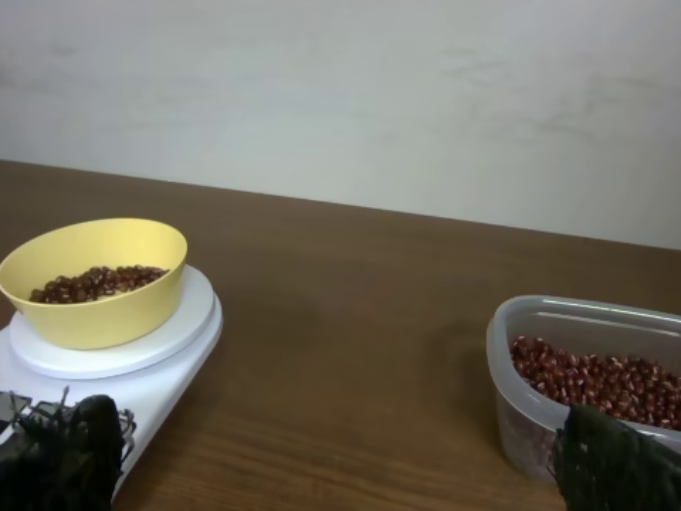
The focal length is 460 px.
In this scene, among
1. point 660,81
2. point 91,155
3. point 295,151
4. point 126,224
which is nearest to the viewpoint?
point 126,224

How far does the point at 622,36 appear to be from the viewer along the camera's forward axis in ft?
1.584

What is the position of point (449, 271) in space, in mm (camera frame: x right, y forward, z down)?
(117, 495, 18)

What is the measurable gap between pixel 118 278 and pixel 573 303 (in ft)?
1.121

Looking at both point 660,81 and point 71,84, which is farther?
point 71,84

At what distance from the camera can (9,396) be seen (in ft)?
0.952

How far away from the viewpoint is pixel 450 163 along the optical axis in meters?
0.586

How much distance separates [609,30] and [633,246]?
0.848ft

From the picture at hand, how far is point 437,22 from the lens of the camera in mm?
517

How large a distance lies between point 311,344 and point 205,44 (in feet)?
1.395

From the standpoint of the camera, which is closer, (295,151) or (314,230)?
(314,230)

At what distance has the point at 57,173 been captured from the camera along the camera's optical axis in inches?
27.31

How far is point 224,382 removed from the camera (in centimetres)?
33.9

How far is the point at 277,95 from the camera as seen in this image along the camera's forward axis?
59.6cm

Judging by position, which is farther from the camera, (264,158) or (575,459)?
(264,158)

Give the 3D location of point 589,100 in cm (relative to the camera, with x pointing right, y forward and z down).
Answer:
(28.3, 51.8, -17.7)

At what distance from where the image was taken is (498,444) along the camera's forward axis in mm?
302

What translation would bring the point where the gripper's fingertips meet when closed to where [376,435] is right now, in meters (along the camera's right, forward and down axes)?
(0.023, 0.210, 0.084)

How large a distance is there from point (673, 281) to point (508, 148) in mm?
235

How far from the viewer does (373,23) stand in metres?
0.532

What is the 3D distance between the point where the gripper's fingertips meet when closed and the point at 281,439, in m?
0.223

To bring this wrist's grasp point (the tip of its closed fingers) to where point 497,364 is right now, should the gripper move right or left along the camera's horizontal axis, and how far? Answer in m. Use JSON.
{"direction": "right", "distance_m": 0.090}

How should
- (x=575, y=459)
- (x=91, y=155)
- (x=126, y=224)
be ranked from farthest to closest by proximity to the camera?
1. (x=91, y=155)
2. (x=126, y=224)
3. (x=575, y=459)

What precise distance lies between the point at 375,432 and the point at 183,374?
0.136 meters

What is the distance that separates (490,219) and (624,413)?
1.177ft

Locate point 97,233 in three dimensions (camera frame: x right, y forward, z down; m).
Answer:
(-0.194, 0.367, -0.017)

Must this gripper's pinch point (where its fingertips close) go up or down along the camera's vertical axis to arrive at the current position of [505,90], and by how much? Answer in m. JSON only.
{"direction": "up", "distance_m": 0.227}
